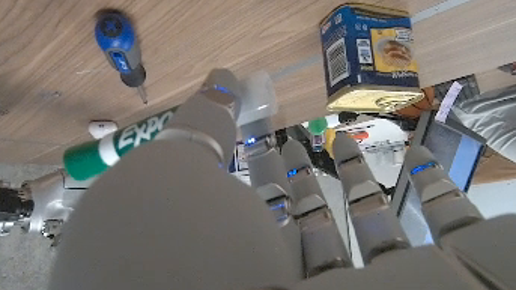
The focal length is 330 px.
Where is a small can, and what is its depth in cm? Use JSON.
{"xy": [366, 30], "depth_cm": 32.3}
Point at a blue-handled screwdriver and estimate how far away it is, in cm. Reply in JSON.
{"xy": [116, 35], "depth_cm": 28.8}
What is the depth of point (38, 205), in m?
0.411
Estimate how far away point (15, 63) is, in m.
0.368
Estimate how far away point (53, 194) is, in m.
0.416
